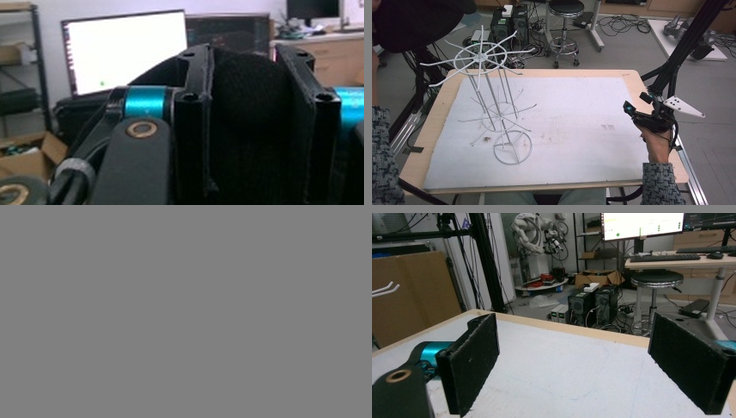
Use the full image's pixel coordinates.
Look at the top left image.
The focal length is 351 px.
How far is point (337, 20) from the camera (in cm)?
355.2
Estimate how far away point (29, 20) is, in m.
2.78
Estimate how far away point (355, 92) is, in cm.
8.4
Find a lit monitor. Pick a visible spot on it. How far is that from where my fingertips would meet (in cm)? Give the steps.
Where the fingertips would meet: at (239, 82), depth ≈ 11.4 cm
Lit monitor: at (125, 49), depth ≈ 168.5 cm
Ahead = object depth - fingertip depth = 168.5 - 11.4 = 157.1 cm
Right of the fingertips ≈ -41.8 cm
Down from the fingertips ≈ -5.7 cm
Straight-line distance = √(ahead² + right² + down²) = √(157.1² + (-41.8)² + (-5.7)²) = 162.7 cm
